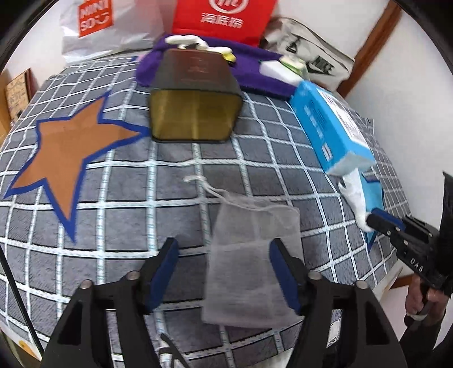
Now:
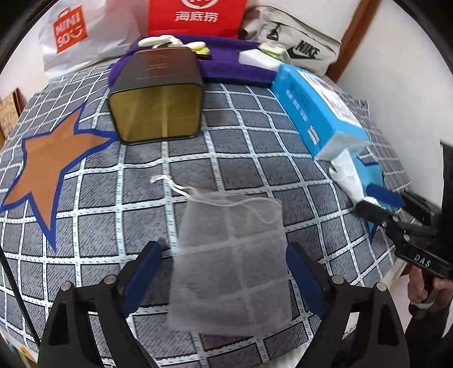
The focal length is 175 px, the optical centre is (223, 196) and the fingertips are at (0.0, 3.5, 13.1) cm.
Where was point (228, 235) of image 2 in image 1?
[255, 236]
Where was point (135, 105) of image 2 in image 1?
[172, 104]
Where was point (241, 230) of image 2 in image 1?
[265, 233]
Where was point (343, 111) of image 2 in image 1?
[355, 132]
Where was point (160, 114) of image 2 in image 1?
[197, 117]
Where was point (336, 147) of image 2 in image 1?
[347, 165]
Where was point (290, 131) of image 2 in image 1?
[306, 145]
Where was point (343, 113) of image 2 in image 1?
[354, 134]
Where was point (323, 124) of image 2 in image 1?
[337, 143]
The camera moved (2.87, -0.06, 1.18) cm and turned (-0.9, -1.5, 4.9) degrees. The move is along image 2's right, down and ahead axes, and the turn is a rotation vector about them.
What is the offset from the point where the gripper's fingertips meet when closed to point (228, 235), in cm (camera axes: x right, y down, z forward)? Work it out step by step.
Match in image 1: (255, 236)
Lens distortion: small
Without the rotation = (255, 236) rotated by (0.9, 1.5, -4.9) degrees = (263, 230)
Disparity in x = 263 - 228 = 35 px
Pixels from centre = 263 - 223 = 40 px
Depth = (focal length * move right - pixels from centre * move ahead) / disparity = (175 * 2.87 - 40 * 1.18) / 35 = (502.25 - 47.2) / 35 = 455.05 / 35 = 13.0 cm
Right of the camera = (x - centre x) * depth / focal length = (228 - 223) * 13.0 / 175 = 0.4 cm
Down from the camera = (y - centre y) * depth / focal length = (235 - 196) * 13.0 / 175 = 2.9 cm
From the fingertips = (right, down, depth) - fingertips = (0.4, 2.9, 13.0) - (0.0, 3.5, 13.1) = (0.4, -0.6, -0.1) cm
Would closing now pinch that exact spot? yes
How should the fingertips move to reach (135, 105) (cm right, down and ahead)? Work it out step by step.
Match in image 1: (172, 104)
Lens distortion: too large to triangulate
Depth: about 11.2 cm
Right of the camera: about -7.0 cm
Down from the camera: about -7.3 cm
From the fingertips = (right, down, depth) - fingertips = (-7.0, -7.3, 11.2) - (0.0, 3.5, 13.1) = (-7.0, -10.8, -1.9) cm
Would closing now pinch that exact spot? no
